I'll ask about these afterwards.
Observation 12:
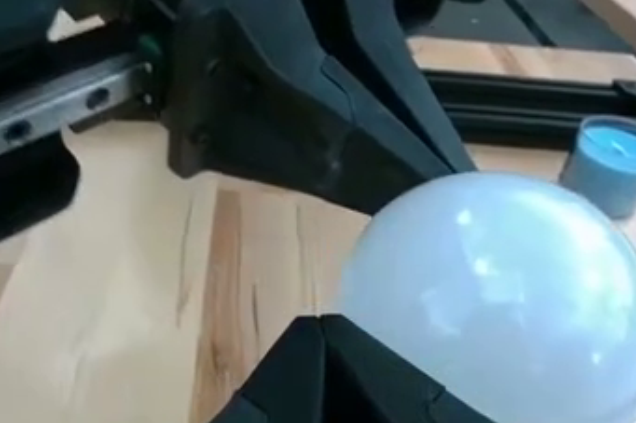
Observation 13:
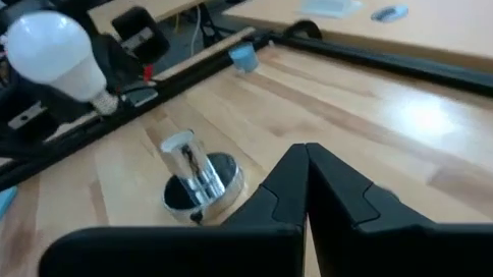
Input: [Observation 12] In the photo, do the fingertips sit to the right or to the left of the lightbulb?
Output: left
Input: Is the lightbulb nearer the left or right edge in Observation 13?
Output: left
